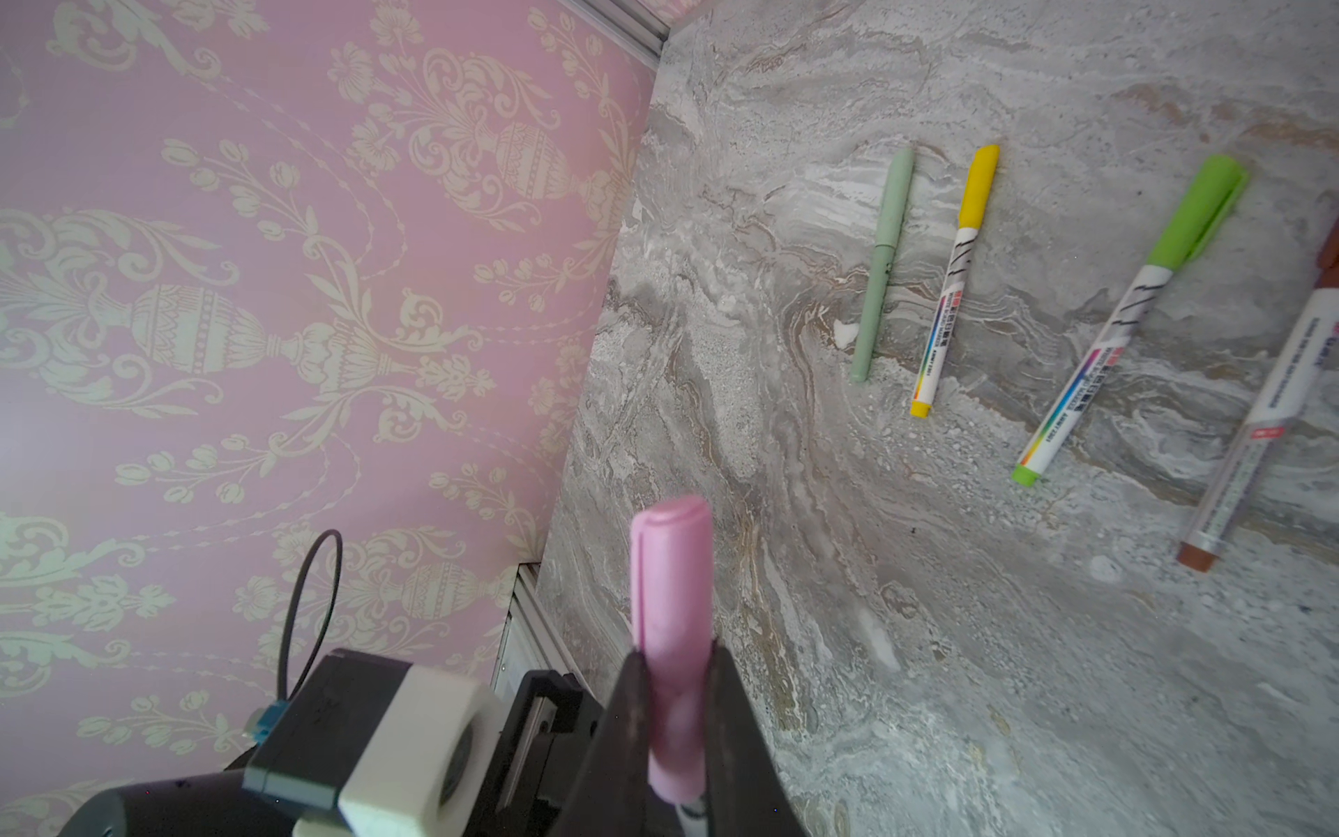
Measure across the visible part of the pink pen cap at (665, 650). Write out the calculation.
Actual size ~ 1.3 cm
Endpoints: (638, 650), (711, 650)
Size in pixels = 711 - 638 = 73 px
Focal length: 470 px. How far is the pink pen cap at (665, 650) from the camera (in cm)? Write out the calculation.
Depth = focal length * actual size / size in pixels = 470 * 1.3 / 73 = 8.4 cm
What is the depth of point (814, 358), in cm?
33.7
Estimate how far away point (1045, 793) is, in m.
0.205
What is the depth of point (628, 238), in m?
0.590
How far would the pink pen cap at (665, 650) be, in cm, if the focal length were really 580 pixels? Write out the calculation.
Depth = focal length * actual size / size in pixels = 580 * 1.3 / 73 = 10.3 cm
